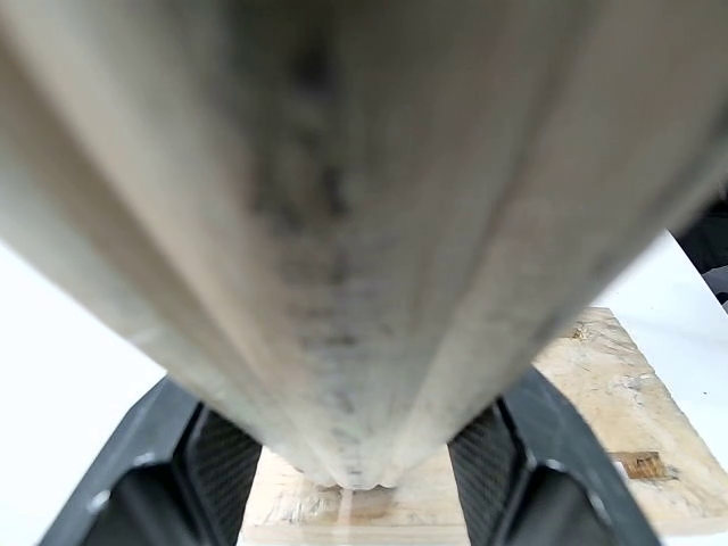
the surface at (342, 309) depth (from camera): 42 mm.
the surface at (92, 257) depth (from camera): 37 mm.
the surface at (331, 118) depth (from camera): 28 mm.
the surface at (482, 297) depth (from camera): 42 mm.
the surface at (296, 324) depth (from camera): 44 mm.
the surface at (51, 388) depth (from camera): 186 mm.
